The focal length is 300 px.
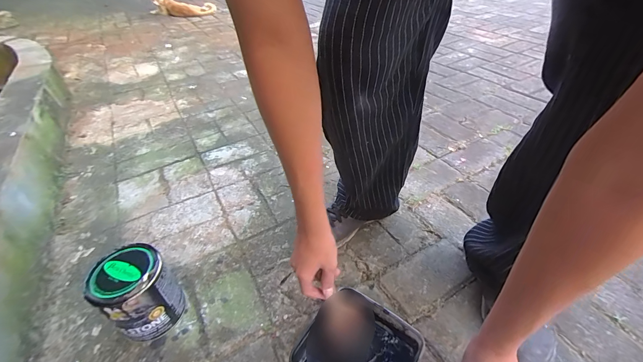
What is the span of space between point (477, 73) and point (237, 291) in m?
1.429

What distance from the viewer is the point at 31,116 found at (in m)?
0.870

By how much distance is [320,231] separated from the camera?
406mm

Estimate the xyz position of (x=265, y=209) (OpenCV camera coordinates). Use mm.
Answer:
(-142, 73, 748)

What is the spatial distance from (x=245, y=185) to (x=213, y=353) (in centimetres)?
43.2

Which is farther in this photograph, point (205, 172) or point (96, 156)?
point (96, 156)

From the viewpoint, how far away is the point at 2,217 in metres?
0.558

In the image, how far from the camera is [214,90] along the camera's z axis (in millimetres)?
1365

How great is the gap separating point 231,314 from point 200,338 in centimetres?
6.1

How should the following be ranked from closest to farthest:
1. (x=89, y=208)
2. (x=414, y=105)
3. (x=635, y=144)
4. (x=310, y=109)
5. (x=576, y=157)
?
(x=635, y=144), (x=576, y=157), (x=310, y=109), (x=414, y=105), (x=89, y=208)

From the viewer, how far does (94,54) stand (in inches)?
70.77

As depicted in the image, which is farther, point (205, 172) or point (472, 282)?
point (205, 172)

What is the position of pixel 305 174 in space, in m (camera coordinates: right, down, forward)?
(-0.019, -0.008, 0.356)

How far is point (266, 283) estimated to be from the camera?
588 mm

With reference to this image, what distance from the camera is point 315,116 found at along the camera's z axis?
336mm

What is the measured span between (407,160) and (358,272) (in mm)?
250

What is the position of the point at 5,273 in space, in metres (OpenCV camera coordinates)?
(-0.541, 0.158, 0.505)

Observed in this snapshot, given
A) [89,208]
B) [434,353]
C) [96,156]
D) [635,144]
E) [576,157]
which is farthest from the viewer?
[96,156]

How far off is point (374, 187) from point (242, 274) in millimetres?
320

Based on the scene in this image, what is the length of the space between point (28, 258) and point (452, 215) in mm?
919

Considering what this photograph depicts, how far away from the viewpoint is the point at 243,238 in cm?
67.6

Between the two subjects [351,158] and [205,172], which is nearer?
[351,158]

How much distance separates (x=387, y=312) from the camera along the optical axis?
1.616ft
